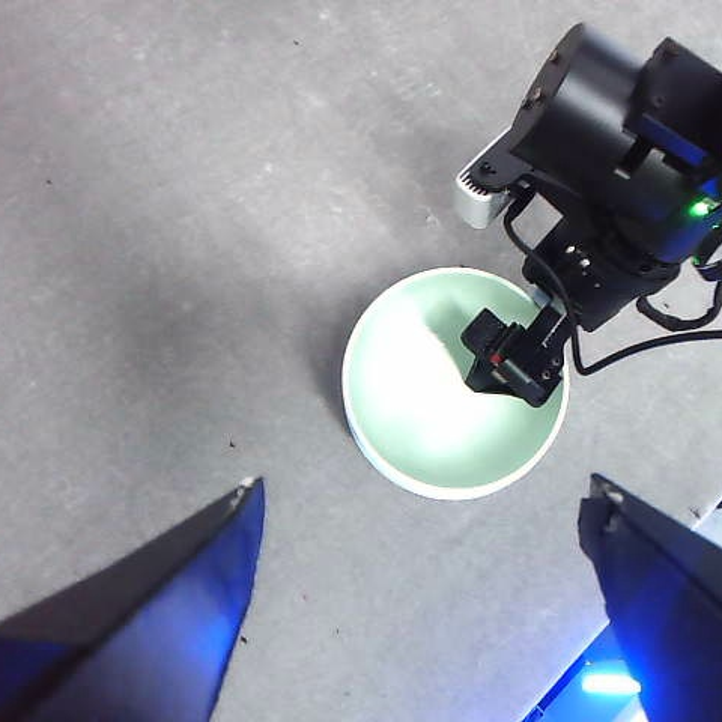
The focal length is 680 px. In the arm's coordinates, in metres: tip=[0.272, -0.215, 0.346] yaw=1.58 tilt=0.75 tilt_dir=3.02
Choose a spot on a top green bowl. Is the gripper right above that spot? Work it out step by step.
Top green bowl: at (414, 400)
Spot straight below the gripper: (365, 598)
Gap right in the image ≈ 0.030 m
Gap up in the image ≈ 0.130 m
Image right, in the arm's axes = (cos(yaw), sin(yaw)) = (cos(1.58), sin(1.58)) = (-0.009, 1.000)
Image up, in the arm's axes = (-sin(yaw), cos(yaw)) = (-1.000, -0.009)
Move = gap right × image right + gap up × image up = 0.030 × (-0.009, 1.000) + 0.130 × (-1.000, -0.009) = (-0.130, 0.029) m
New position = tip + move = (0.272, -0.215) + (-0.130, 0.029) = (0.142, -0.186) m
Length of the move = √((-0.130)² + 0.029²) = 0.133 m
Lined up (within 0.02 m)? 0.133 ≥ 0.02, so no
